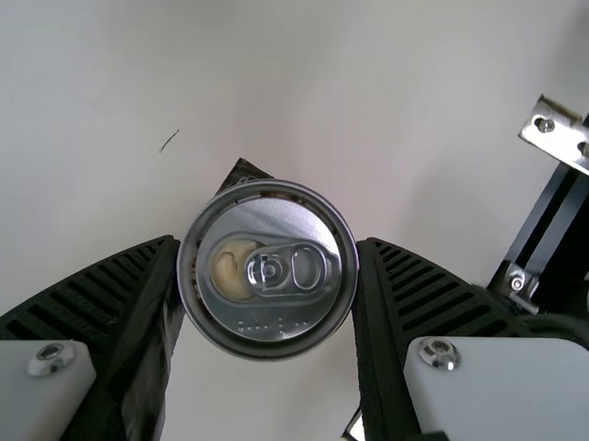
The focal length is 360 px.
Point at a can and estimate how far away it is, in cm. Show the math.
Location: (267, 268)
Edges: (267, 179), (267, 359)
Span in the image = 359 - 179 = 180 px
Real span ~ 5.6 cm
Distance = focal length * real span / span in the image = 360 * 5.6 / 180 = 11.2 cm
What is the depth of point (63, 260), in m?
0.287
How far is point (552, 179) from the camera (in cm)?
28.6
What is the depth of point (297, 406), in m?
0.283
